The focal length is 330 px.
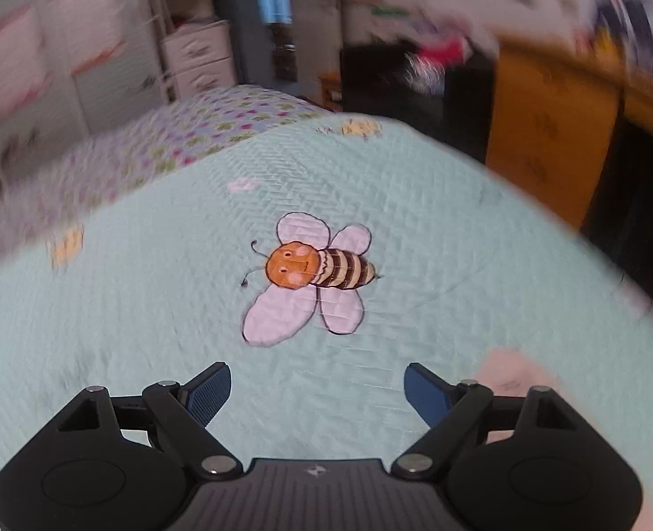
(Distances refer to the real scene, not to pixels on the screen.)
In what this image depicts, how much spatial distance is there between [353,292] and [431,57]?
140.3cm

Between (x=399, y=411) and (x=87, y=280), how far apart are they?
0.395 meters

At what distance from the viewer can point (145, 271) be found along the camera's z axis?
0.348 m

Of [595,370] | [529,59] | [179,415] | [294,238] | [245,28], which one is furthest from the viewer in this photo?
[245,28]

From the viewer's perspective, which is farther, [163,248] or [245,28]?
[245,28]

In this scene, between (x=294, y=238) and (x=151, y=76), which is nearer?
(x=294, y=238)

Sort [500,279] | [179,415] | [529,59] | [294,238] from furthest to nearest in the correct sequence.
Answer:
[529,59] > [294,238] > [500,279] > [179,415]

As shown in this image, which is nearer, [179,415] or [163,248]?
[179,415]

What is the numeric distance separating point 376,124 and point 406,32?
1.194m

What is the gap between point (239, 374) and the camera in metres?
0.241

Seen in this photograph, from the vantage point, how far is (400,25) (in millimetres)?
1338

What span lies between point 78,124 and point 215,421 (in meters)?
2.127

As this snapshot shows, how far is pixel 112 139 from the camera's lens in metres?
0.870

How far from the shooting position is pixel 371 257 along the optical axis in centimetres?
32.1

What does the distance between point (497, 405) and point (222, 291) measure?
27.1 cm

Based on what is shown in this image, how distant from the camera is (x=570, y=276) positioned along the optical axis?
272mm

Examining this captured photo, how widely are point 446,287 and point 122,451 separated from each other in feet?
0.907

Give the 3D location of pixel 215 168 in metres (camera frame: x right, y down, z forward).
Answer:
(-0.181, -0.162, 0.517)

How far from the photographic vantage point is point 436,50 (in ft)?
3.997

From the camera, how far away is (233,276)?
324 mm

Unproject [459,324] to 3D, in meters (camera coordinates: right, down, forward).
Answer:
(0.108, 0.047, 0.254)

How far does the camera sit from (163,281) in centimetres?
33.1

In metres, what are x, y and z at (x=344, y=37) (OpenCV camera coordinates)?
(0.127, -1.511, 1.837)
